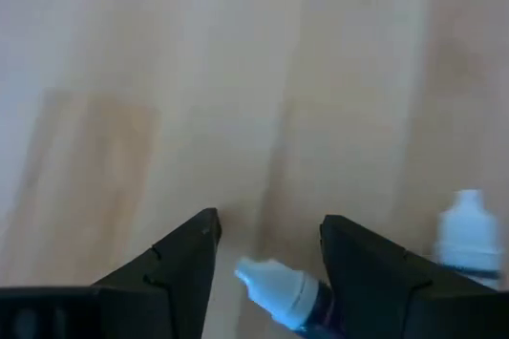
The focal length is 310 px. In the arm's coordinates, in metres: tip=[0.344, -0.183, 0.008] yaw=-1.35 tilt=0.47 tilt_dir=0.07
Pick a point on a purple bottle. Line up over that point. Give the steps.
Purple bottle: at (286, 291)
Spot straight below the gripper: (266, 224)
Offset right in the image ~ 0.005 m
Offset up in the image ~ -0.021 m
Image right, in the arm's axes = (cos(yaw), sin(yaw)) = (cos(-1.35), sin(-1.35)) = (0.219, -0.976)
Image up, in the arm's axes = (-sin(yaw), cos(yaw)) = (0.976, 0.219)
Move = offset right * image right + offset up * image up = 0.005 * (0.219, -0.976) + (-0.021) * (0.976, 0.219) = (-0.019, -0.009) m
Goal = tip + move = (0.344, -0.183) + (-0.019, -0.009) = (0.325, -0.192) m
Distance to move = sqrt((-0.019)**2 + (-0.009)**2) = 0.021 m
Already lined up (within 0.02 m)? 0.021 >= 0.02, so no
